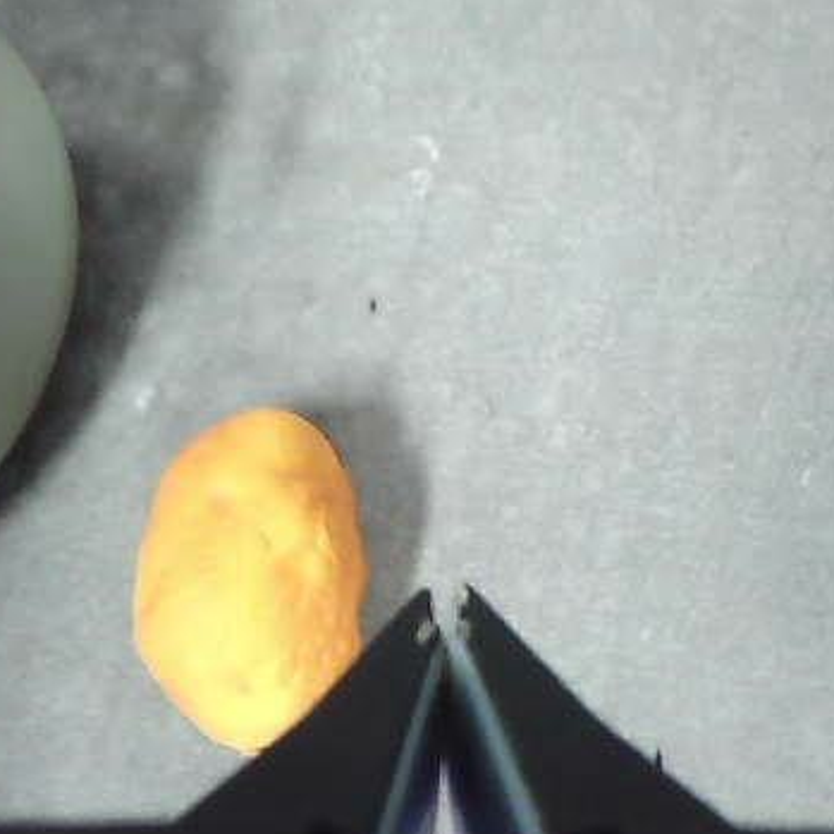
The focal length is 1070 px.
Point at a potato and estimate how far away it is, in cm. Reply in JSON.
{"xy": [254, 577], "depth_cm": 28.2}
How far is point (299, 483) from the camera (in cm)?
29.4
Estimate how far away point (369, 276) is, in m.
0.36
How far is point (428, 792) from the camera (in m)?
0.11
